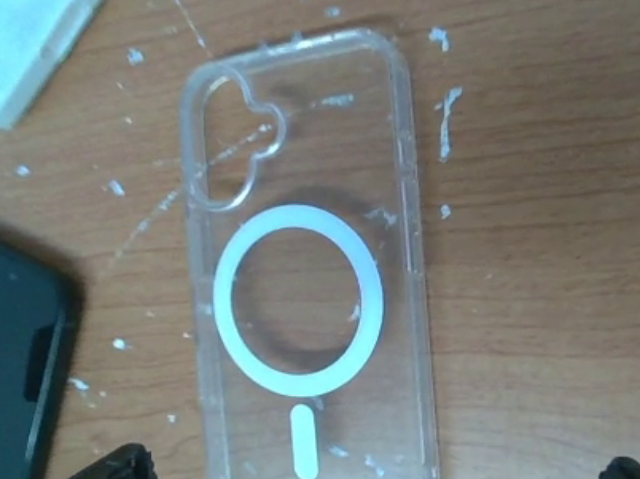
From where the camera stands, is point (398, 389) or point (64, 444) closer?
Point (398, 389)
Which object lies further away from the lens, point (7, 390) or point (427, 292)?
Point (7, 390)
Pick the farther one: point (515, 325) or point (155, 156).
Point (155, 156)
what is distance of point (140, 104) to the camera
22.4 cm
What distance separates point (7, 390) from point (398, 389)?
15.6 cm
